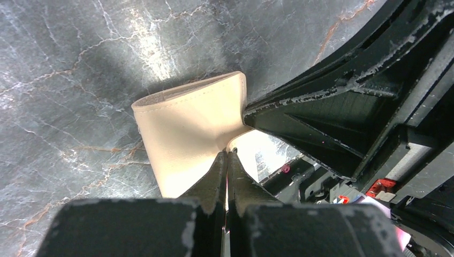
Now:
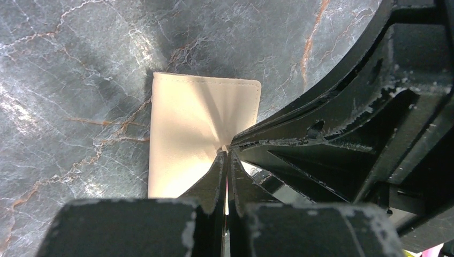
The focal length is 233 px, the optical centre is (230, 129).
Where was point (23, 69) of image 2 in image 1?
[40, 104]
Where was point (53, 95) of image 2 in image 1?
[68, 126]
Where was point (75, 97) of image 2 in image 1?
[87, 128]
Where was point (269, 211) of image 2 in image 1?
on the gripper
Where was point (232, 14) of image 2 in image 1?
[241, 46]
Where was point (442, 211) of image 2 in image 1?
moved
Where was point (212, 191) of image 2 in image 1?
on the gripper
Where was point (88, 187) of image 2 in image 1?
hidden
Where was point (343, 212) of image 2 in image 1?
on the gripper
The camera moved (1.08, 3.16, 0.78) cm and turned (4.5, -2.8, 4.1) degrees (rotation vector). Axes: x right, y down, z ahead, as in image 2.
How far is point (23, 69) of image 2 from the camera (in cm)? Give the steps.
Match in image 1: (40, 104)
Lens distortion: small
Without the rotation = (40, 104) rotated by (-4.5, 2.8, -4.1) degrees = (58, 136)
Shift in y = 136 − 69 = 67 px
Pixels from centre = 136 − 129 = 7 px
Depth = (focal length × move down − pixels from centre × move ahead) ÷ shift = (233 × 3.16 − 7 × 0.78) ÷ 67 = (736.28 − 5.46) ÷ 67 = 730.82 ÷ 67 = 10.9 cm
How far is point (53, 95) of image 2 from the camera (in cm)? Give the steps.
Match in image 1: (68, 126)
Lens distortion: small
Without the rotation = (68, 126) rotated by (-4.5, 2.8, -4.1) degrees = (85, 155)
Shift in y = 155 − 95 = 60 px
Pixels from centre = 155 − 129 = 26 px
Depth = (focal length × move down − pixels from centre × move ahead) ÷ shift = (233 × 3.16 − 26 × 0.78) ÷ 60 = (736.28 − 20.28) ÷ 60 = 716 ÷ 60 = 11.9 cm
